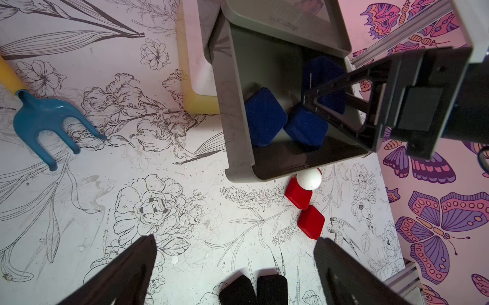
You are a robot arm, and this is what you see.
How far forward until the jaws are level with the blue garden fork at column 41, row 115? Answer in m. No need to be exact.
0.17 meters
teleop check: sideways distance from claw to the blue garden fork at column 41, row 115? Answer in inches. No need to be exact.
11 inches to the left
